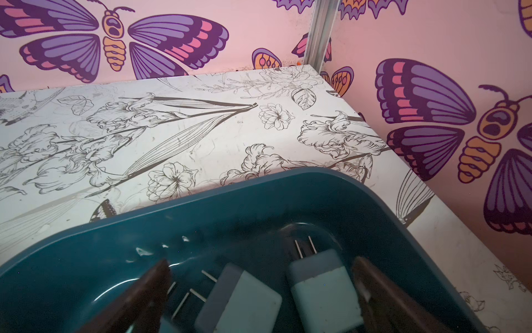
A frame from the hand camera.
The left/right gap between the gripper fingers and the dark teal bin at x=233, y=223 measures 1.0 in left.
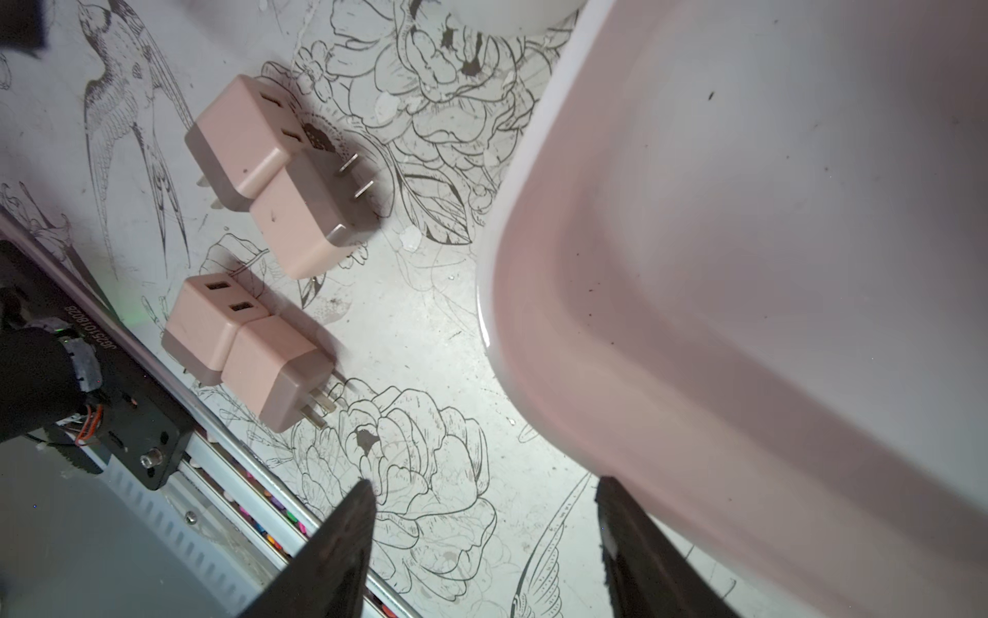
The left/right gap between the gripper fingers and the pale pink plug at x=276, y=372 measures 4.3 in left.
